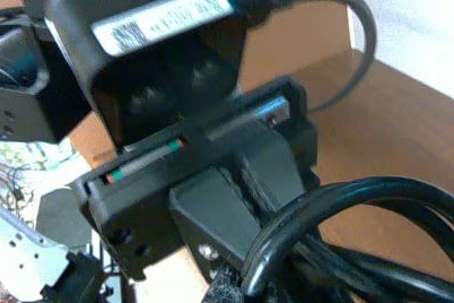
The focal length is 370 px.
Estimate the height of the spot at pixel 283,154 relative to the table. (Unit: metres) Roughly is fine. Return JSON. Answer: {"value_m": 0.40}
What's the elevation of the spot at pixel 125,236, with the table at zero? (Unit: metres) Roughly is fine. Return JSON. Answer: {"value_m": 0.39}
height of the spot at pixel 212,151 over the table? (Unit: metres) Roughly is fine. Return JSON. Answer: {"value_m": 0.41}
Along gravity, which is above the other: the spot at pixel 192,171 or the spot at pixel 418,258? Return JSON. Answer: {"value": "spot at pixel 192,171"}
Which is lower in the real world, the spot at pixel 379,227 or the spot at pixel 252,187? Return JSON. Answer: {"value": "spot at pixel 379,227"}
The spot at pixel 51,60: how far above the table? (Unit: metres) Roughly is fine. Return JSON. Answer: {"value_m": 0.43}
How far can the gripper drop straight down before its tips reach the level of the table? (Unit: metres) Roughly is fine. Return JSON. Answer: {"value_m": 0.40}
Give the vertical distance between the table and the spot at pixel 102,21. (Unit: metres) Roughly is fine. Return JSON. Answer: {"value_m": 0.47}
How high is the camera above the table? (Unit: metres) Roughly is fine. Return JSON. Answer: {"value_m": 0.48}
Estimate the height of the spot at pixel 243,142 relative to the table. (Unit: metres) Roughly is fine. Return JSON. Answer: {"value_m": 0.41}
